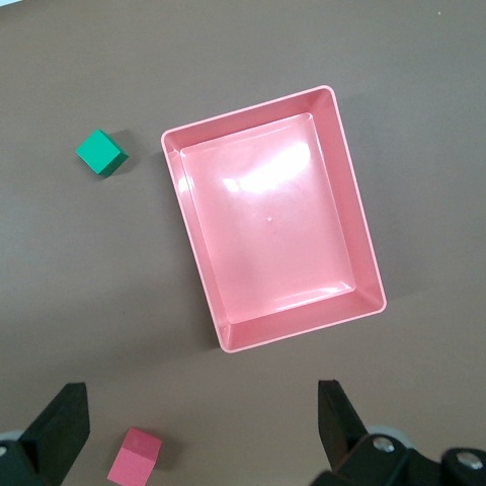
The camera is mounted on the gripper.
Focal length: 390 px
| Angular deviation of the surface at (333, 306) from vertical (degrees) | 7 |
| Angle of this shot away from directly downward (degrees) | 6 |
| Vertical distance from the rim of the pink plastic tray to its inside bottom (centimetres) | 8.9 |
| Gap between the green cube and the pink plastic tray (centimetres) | 7.2 |
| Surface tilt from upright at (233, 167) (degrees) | 89 |
